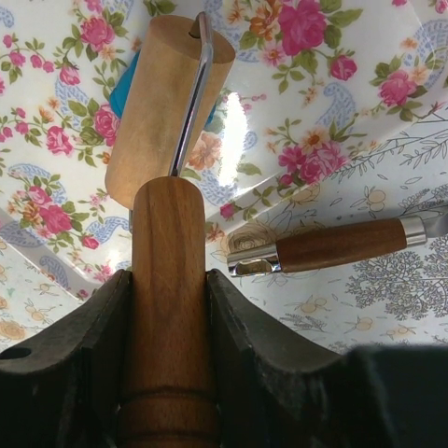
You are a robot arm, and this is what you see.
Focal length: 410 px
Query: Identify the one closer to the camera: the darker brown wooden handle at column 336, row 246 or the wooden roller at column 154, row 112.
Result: The wooden roller.
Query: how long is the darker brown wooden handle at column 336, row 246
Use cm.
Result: 7.6 centimetres.
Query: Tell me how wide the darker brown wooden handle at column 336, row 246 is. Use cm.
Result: 2.3 centimetres.
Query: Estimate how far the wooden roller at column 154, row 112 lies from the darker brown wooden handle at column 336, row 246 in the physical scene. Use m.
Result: 0.151 metres.
